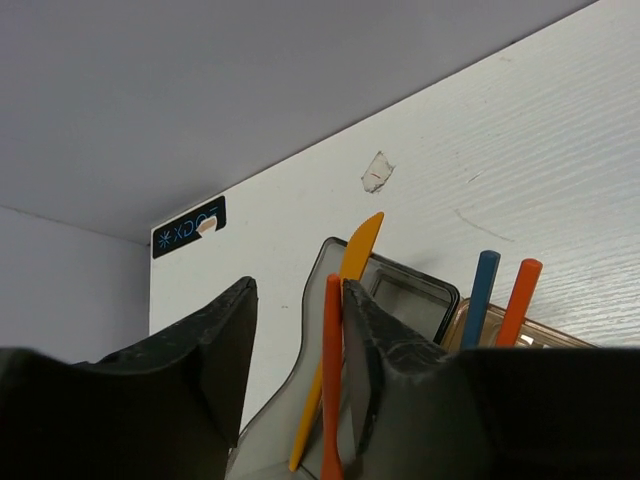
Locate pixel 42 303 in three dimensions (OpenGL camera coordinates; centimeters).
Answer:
(-24.9, -5.5, -35.8)

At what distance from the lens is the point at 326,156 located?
1.049 feet

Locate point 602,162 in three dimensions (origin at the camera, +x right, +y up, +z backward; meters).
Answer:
(0.157, 0.044, -0.211)

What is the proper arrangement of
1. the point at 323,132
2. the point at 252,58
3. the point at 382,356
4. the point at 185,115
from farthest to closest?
the point at 323,132
the point at 185,115
the point at 252,58
the point at 382,356

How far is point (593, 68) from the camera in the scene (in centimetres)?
22.5

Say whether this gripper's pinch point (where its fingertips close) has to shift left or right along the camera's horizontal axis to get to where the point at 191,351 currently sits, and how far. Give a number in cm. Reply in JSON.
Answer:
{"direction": "left", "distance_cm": 1.9}

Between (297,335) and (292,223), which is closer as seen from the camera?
(297,335)

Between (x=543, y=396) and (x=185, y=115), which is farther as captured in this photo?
(x=185, y=115)

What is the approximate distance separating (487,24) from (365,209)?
0.458ft

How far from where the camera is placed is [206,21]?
0.728 ft

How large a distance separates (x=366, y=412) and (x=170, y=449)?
36 mm

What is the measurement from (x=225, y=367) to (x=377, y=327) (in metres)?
0.038

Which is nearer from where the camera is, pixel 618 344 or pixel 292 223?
pixel 618 344

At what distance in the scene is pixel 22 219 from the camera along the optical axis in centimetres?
36.6

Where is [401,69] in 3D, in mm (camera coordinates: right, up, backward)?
(61, 120, -268)

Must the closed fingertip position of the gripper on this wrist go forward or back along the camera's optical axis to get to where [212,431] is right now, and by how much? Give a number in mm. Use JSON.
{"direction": "back", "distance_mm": 65}

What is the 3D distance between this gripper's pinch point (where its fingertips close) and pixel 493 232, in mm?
143

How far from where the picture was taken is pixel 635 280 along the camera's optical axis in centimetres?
19.0

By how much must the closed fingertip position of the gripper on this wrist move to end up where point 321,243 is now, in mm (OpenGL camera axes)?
(12, 17, -152)

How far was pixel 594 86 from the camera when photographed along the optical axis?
0.222 metres

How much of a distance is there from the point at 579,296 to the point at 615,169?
71mm

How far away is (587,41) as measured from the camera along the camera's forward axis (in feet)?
0.755

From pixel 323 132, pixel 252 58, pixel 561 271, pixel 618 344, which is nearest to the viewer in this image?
pixel 618 344

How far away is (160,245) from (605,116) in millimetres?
388

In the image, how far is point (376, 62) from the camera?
261mm

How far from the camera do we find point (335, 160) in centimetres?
31.3

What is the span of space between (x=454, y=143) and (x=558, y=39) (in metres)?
0.085
